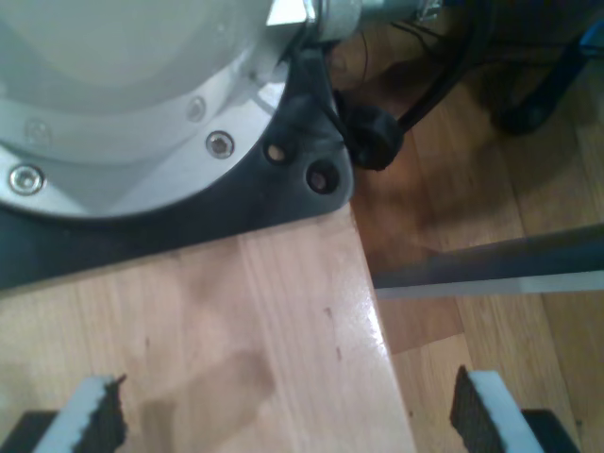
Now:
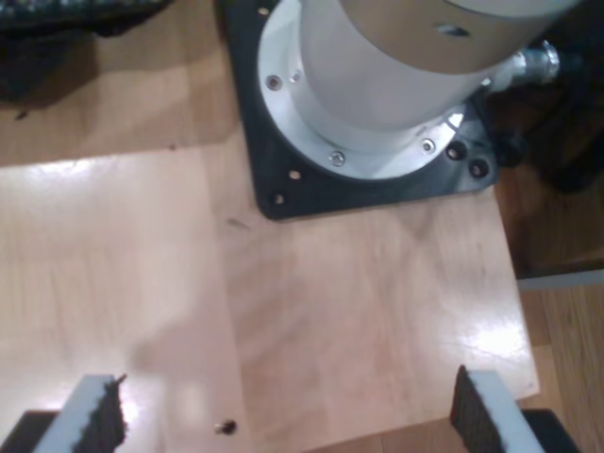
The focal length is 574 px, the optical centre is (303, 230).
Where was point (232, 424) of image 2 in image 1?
out of view
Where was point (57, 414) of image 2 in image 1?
on the gripper
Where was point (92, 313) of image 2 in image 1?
out of view
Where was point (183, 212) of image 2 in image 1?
out of view
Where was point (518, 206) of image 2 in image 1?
[423, 183]
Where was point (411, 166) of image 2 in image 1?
[172, 189]
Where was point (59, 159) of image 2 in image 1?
out of view
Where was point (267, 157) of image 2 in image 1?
out of view
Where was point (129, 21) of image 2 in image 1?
out of view
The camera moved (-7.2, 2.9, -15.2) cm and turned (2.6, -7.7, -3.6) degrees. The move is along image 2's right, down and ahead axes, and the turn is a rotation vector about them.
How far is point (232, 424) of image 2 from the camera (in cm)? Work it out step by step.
Match in image 1: out of view, so can't triangulate
Estimated depth ≈ 30.3 cm
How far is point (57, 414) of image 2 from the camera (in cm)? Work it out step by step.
Match in image 1: it moves with the camera, so can't triangulate
Estimated depth ≈ 11.0 cm
